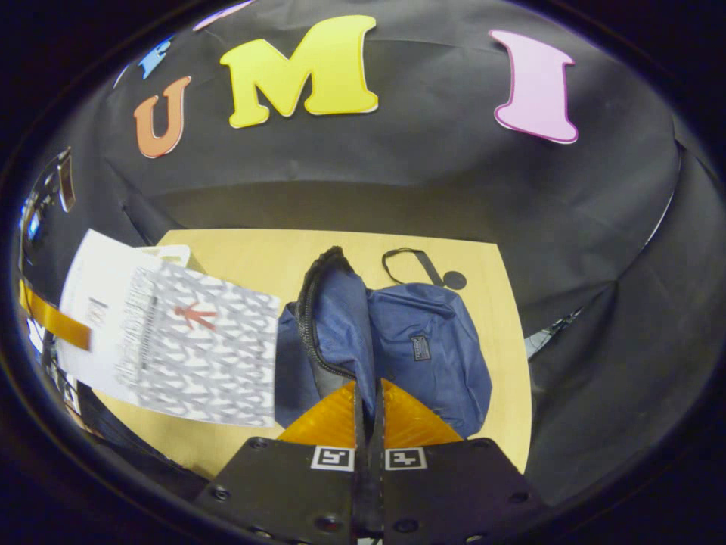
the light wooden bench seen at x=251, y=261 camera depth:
57.9 cm
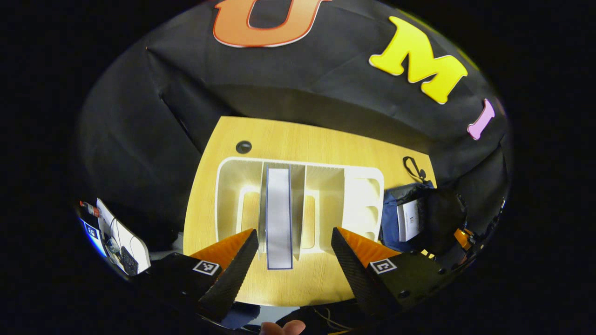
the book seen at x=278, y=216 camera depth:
17.3 cm
